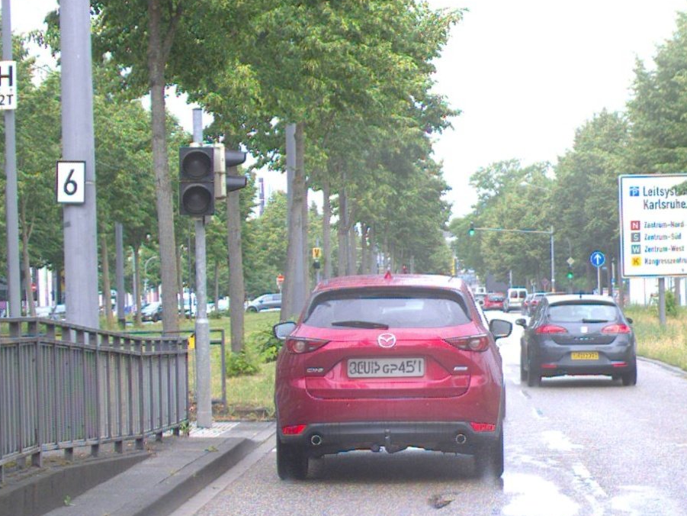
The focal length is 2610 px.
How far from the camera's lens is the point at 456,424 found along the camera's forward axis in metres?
19.8

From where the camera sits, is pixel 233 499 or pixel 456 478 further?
pixel 456 478

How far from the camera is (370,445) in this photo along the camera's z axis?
783 inches

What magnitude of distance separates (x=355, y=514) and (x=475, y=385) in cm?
235

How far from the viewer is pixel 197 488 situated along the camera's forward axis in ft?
60.3

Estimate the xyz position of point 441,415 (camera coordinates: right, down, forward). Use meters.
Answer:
(0.74, 1.18, 19.76)

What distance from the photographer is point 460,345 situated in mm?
19869

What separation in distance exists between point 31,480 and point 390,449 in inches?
193

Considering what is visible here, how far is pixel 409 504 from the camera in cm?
1837

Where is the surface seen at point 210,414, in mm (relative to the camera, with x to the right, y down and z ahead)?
(-1329, 1559, 26324)

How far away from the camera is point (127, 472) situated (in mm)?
18821

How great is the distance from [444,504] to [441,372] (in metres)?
1.66

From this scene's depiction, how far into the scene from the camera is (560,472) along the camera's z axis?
21.7 m

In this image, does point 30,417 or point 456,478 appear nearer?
point 30,417

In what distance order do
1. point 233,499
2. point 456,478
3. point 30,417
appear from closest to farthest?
point 30,417
point 233,499
point 456,478

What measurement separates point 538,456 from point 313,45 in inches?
769

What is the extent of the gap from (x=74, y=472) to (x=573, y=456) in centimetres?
820

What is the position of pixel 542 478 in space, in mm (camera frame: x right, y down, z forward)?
(1592, 1750, 20838)

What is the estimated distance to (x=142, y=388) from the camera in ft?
69.8

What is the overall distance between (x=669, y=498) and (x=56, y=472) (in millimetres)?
4992

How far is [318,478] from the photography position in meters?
20.4

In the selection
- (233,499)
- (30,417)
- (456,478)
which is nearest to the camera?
(30,417)

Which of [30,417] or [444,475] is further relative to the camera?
[444,475]
